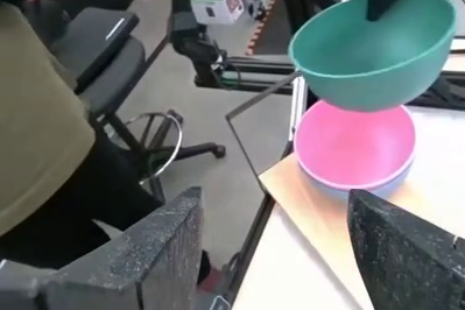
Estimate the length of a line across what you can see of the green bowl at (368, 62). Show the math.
Physical span ≈ 13.8 cm
Edges: (294, 63), (451, 41)
Span in pixels = √((451 - 294)² + (63 - 41)²) = 159 px
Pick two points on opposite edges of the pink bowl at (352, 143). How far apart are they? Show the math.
Physical span ≈ 14.5 cm
Edges: (294, 143), (414, 150)
Span in pixels = √((414 - 294)² + (150 - 143)²) = 120 px
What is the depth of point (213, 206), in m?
1.723
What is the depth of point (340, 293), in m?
0.492
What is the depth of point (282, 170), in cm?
58.3
